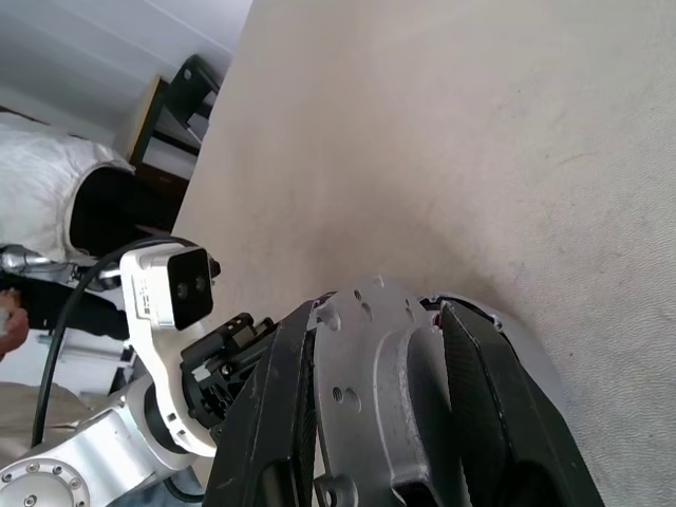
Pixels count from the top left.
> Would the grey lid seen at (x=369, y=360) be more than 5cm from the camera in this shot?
yes
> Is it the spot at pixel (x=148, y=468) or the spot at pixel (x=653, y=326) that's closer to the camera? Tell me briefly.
The spot at pixel (x=653, y=326) sits closer.
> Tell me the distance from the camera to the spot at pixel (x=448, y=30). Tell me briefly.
26.8cm.
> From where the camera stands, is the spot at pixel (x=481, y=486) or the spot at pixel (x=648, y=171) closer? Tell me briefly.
the spot at pixel (x=481, y=486)
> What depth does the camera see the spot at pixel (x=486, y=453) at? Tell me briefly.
Its depth is about 6.8cm.
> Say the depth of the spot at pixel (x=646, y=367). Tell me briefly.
I'd estimate 13.5cm.
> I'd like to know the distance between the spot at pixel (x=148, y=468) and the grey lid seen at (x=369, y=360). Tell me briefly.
Looks like 18.1cm.
